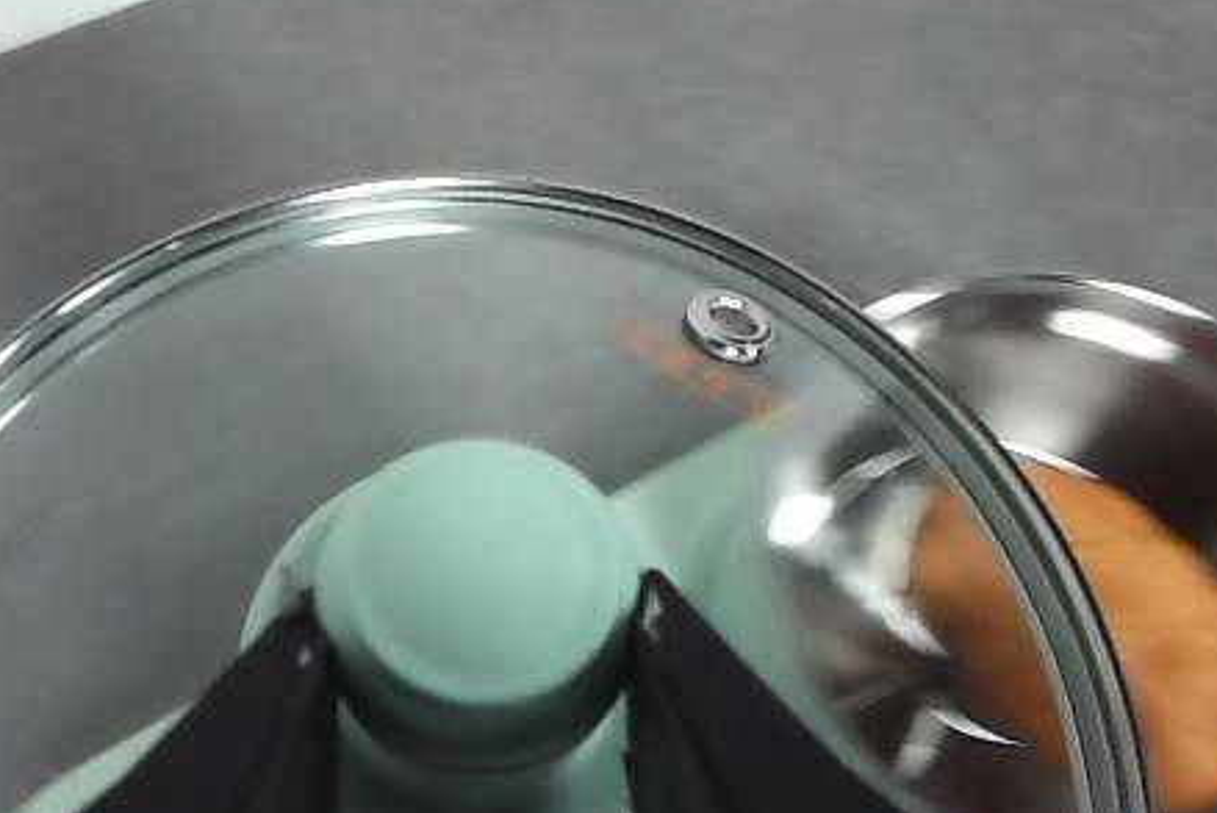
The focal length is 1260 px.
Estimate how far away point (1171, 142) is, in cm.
53.6
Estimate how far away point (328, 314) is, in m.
0.184
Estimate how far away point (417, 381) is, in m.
0.185
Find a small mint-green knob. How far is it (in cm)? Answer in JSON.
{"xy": [475, 584], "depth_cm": 11.2}
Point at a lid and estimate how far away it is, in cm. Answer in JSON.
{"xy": [425, 403], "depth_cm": 18.5}
